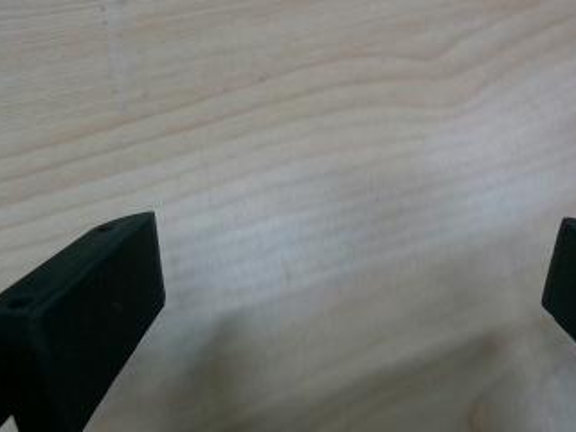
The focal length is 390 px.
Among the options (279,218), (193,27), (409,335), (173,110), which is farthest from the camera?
(193,27)

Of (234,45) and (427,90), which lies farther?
(234,45)

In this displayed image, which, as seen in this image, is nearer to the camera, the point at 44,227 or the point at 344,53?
the point at 44,227

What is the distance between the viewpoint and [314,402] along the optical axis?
4.02 inches

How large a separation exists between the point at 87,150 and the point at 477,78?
0.148m

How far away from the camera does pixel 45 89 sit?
164mm

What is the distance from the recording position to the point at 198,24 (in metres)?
0.172

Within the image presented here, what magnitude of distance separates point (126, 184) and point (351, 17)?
114 mm

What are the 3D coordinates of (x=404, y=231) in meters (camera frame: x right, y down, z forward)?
(0.037, 0.005, 0.120)

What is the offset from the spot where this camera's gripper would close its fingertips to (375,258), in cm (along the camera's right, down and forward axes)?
(0.8, 0.6, 0.6)

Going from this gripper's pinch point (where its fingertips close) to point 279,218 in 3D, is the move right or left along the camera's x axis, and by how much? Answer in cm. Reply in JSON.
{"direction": "left", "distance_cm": 2.1}

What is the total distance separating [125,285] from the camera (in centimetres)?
7.7

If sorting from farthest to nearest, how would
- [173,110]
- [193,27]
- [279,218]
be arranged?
[193,27]
[173,110]
[279,218]

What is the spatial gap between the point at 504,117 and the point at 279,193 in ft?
0.279

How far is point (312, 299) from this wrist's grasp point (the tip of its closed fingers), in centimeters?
2.1

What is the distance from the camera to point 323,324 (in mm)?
111

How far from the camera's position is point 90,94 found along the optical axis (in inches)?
6.30

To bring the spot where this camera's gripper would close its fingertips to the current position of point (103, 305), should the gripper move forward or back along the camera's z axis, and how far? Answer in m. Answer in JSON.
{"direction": "back", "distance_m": 0.041}

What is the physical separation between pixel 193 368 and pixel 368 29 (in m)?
0.143

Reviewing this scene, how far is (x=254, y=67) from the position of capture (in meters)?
0.157

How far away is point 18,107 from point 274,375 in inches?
5.70

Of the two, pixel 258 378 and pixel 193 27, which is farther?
pixel 193 27

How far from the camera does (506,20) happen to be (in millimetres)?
154

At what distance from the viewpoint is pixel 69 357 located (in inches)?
2.47

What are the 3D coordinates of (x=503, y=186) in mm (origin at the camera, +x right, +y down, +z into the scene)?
(71, -10, 123)

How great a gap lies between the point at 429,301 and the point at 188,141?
0.325 feet

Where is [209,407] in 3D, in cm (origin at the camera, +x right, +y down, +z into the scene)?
(-2.1, 5.1, 10.5)
